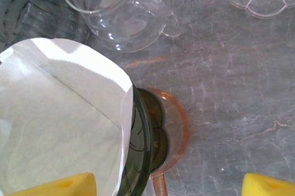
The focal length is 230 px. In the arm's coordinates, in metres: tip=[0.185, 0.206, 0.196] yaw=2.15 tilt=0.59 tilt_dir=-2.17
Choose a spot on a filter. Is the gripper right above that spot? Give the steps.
Filter: at (56, 124)
Spot straight below the gripper: (207, 141)
Gap right in the image ≈ -0.066 m
Gap up in the image ≈ 0.023 m
Image right, in the arm's axes = (cos(yaw), sin(yaw)) = (cos(2.15), sin(2.15)) = (-0.547, 0.837)
Image up, in the arm's axes = (-sin(yaw), cos(yaw)) = (-0.837, -0.547)
Move = gap right * image right + gap up * image up = -0.066 * (-0.547, 0.837) + 0.023 * (-0.837, -0.547) = (0.017, -0.068) m
Goal = tip + move = (0.185, 0.206) + (0.017, -0.068) = (0.202, 0.138) m
Length of the move = sqrt(0.017^2 + (-0.068)^2) = 0.070 m
Lined up (within 0.02 m)? 0.070 >= 0.02, so no
